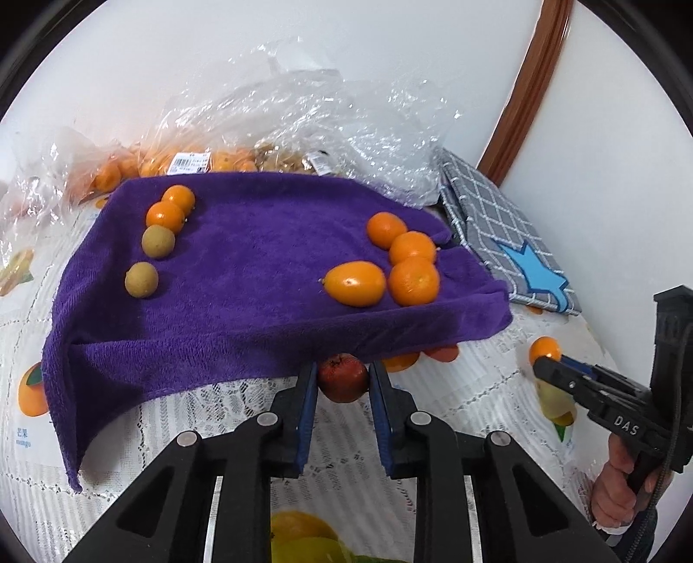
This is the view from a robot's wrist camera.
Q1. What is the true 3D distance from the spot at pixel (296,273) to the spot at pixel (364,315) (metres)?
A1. 0.082m

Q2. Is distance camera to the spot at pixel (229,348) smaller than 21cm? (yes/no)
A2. yes

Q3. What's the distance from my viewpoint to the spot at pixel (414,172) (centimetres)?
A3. 32.0cm

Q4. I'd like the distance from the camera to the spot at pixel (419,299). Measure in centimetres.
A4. 19.0cm

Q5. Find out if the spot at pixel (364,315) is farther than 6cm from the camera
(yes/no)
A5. yes

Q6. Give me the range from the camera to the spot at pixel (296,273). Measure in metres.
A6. 0.201m

